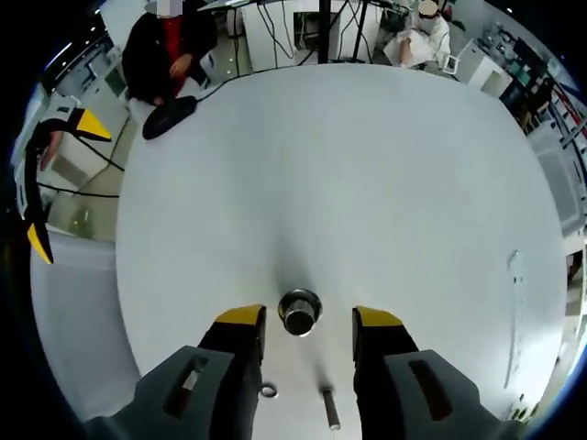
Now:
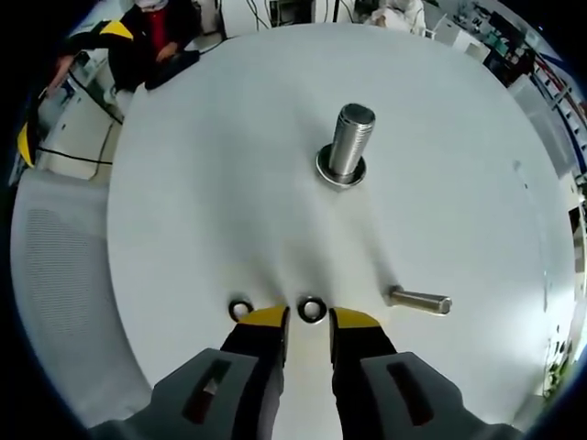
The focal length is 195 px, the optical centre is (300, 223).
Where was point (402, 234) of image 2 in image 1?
[343, 356]
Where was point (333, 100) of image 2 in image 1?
[315, 212]
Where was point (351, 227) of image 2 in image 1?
[301, 349]
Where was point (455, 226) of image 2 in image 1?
hidden
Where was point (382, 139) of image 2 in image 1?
[353, 268]
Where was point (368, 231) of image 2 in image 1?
[314, 352]
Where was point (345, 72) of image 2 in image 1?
[339, 163]
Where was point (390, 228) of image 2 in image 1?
[333, 352]
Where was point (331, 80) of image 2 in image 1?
[320, 177]
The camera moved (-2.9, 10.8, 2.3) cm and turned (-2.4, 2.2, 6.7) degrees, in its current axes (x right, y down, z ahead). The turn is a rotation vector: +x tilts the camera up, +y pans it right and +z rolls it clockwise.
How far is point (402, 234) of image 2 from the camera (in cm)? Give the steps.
Same point in image 1: (343, 356)
Lens distortion: too large to triangulate
Estimated depth ≈ 13.6 cm
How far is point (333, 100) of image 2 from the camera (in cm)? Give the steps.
Same point in image 1: (315, 212)
Lens distortion: too large to triangulate
Estimated depth ≈ 17.1 cm
